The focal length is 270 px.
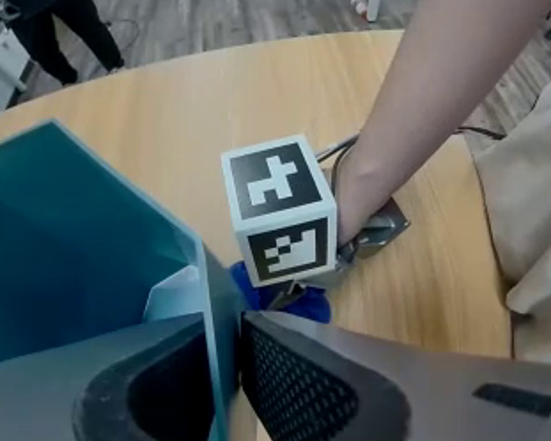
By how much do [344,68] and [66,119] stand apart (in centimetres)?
60.5

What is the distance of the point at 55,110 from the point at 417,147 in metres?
0.716

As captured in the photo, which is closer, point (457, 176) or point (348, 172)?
point (348, 172)

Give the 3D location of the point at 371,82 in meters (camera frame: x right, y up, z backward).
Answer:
(0.179, 0.242, -0.437)

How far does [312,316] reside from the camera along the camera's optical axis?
12.62 inches

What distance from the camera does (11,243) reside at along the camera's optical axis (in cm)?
13.1

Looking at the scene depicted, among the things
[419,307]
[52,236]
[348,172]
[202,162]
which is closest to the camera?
[52,236]

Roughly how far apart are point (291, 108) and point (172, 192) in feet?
0.796

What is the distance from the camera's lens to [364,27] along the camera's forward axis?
1472 millimetres

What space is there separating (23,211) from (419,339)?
0.435 meters

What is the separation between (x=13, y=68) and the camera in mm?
1440

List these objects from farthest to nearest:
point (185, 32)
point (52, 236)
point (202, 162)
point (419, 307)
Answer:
point (185, 32) → point (202, 162) → point (419, 307) → point (52, 236)

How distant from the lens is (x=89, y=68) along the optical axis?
1573 mm

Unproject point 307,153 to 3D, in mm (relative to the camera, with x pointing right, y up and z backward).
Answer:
(22, 45, -179)

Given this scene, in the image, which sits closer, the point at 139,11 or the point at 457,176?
the point at 457,176

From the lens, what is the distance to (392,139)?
177mm

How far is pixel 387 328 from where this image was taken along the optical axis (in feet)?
1.110

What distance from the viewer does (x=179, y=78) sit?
46.4cm

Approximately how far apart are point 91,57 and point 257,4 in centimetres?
142.7

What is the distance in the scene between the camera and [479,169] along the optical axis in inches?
14.96

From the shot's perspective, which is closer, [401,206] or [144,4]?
[401,206]

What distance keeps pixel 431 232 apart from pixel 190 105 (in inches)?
17.68

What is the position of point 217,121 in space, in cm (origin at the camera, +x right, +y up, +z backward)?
(-9.9, 17.1, -43.1)
